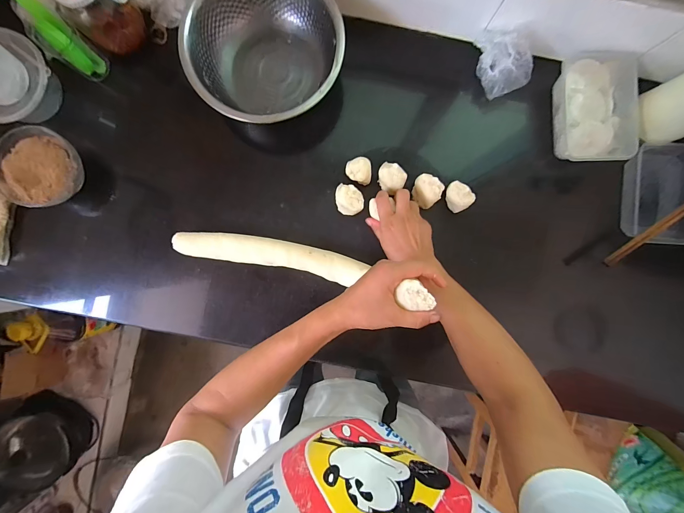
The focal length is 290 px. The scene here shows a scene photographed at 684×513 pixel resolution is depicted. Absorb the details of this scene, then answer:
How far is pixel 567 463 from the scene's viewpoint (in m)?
0.257

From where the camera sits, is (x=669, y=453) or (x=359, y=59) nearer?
(x=359, y=59)

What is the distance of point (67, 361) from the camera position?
3.605 ft

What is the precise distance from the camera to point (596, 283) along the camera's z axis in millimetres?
1200

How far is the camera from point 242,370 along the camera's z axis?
1.110ft

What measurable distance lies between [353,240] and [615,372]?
46.49 inches

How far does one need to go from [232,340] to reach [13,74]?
0.505 meters

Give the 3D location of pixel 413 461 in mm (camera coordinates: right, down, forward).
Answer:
(65, 186, 268)

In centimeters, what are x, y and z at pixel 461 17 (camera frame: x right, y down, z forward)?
(18.6, -37.0, 45.6)

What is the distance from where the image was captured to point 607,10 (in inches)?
15.85

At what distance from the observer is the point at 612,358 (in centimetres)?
109.5

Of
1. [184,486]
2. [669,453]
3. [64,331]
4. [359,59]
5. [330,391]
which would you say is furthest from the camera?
[64,331]

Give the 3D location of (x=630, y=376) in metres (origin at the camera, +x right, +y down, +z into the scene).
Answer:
(0.984, 0.409, 1.005)

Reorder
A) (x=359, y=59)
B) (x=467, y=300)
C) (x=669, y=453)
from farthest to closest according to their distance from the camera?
(x=669, y=453) → (x=359, y=59) → (x=467, y=300)

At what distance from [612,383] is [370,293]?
1.253m

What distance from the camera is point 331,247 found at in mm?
514

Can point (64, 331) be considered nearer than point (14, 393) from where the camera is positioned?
No

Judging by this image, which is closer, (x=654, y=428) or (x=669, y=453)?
(x=669, y=453)

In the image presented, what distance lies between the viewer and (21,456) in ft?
3.355

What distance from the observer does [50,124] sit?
1.717ft

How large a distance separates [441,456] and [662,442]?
2.815ft

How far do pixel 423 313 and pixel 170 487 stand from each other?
0.272 metres

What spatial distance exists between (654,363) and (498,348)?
1132 mm
